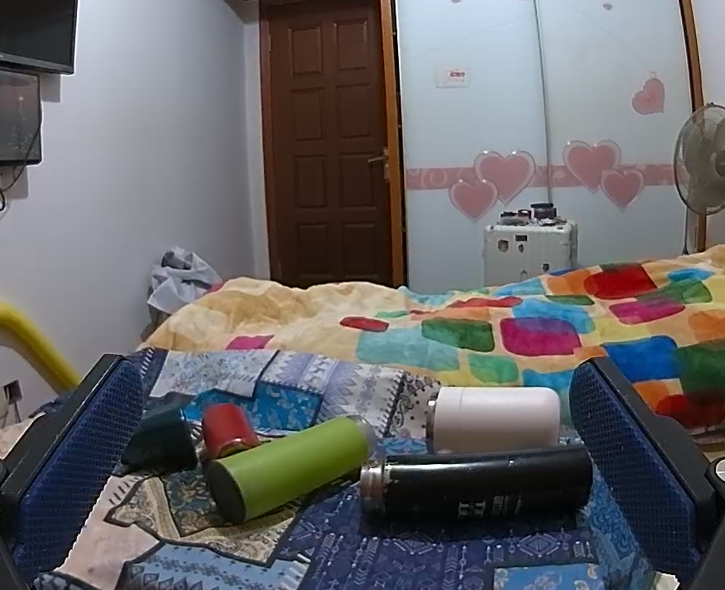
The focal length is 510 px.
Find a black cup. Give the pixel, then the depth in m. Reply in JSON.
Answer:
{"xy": [481, 492], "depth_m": 0.411}

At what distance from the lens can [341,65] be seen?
2.840 meters

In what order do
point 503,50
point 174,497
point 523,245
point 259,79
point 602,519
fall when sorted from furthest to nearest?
point 259,79 > point 503,50 > point 523,245 > point 174,497 > point 602,519

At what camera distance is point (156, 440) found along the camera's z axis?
51.8cm

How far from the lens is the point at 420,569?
373 millimetres

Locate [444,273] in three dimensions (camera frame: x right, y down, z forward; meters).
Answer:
(0.386, -0.101, 2.416)

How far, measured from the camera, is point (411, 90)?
2.247m

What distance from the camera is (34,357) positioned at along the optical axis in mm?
1418

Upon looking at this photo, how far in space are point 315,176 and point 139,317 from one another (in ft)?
4.835

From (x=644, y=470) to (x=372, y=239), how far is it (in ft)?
9.795

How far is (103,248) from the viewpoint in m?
1.762

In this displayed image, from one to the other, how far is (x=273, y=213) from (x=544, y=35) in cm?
192.0

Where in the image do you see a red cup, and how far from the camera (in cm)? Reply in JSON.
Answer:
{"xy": [226, 427], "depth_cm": 53.3}

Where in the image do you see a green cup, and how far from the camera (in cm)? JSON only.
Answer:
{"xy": [290, 465], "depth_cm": 46.5}

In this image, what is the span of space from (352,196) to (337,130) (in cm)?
41.0

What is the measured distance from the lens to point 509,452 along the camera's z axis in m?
0.439

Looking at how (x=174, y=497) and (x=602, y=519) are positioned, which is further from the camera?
(x=174, y=497)

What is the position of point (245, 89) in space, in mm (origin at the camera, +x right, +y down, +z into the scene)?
(-741, -1273, 2977)

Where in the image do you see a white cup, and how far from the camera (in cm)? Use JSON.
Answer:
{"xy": [497, 419], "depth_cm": 50.1}

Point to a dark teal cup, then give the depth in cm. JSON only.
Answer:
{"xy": [158, 447], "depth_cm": 51.8}

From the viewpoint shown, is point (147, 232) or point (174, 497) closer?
point (174, 497)

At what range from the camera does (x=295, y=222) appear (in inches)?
123.56
